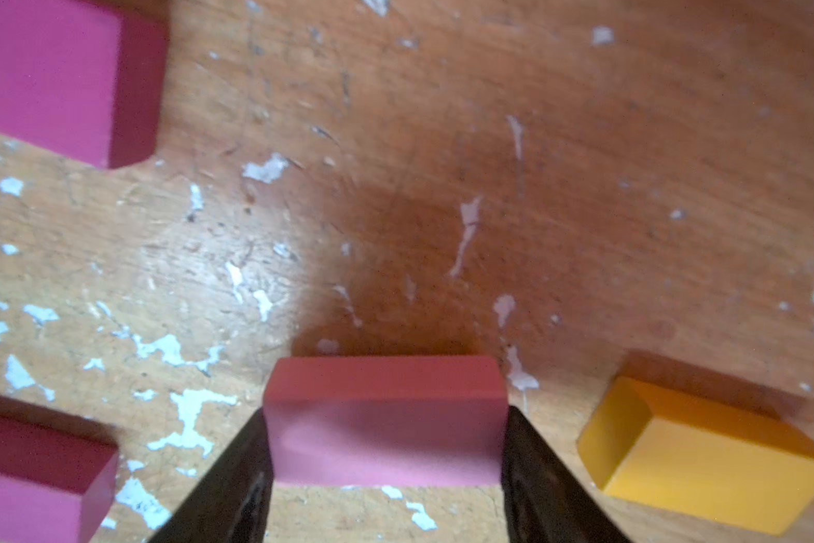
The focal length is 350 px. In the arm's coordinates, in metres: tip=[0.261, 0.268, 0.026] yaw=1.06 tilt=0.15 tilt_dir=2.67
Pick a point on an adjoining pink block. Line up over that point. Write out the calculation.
Adjoining pink block: pixel (368, 420)
Going straight down, the gripper lands at: (390, 429)
Gap right in the picture ≈ -0.005 m
Gap up in the picture ≈ 0.010 m
Picture right, in the arm's axes = (cos(yaw), sin(yaw)) = (cos(1.06), sin(1.06)) = (0.489, 0.872)
Picture up, in the arm's axes = (-sin(yaw), cos(yaw)) = (-0.872, 0.489)
Move = gap right × picture right + gap up × picture up = -0.005 × (0.489, 0.872) + 0.010 × (-0.872, 0.489) = (-0.011, 0.001) m
Target = tip + move = (0.261, 0.268) + (-0.011, 0.001) = (0.250, 0.269) m
Length of the move = √((-0.011)² + 0.001²) = 0.011 m
Lined up already (within 0.02 m)? 0.011 < 0.02, so yes
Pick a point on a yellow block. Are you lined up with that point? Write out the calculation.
Yellow block: pixel (679, 452)
Going straight down, the gripper lands at: (390, 429)
Gap right in the picture ≈ 0.082 m
Gap up in the picture ≈ -0.008 m
Picture right, in the arm's axes = (cos(yaw), sin(yaw)) = (cos(1.06), sin(1.06)) = (0.489, 0.872)
Picture up, in the arm's axes = (-sin(yaw), cos(yaw)) = (-0.872, 0.489)
Move = gap right × picture right + gap up × picture up = 0.082 × (0.489, 0.872) + (-0.008) × (-0.872, 0.489) = (0.047, 0.068) m
Target = tip + move = (0.261, 0.268) + (0.047, 0.068) = (0.308, 0.336) m
Length of the move = √(0.047² + 0.068²) = 0.083 m
Lined up (within 0.02 m)? 0.083 ≥ 0.02, so no
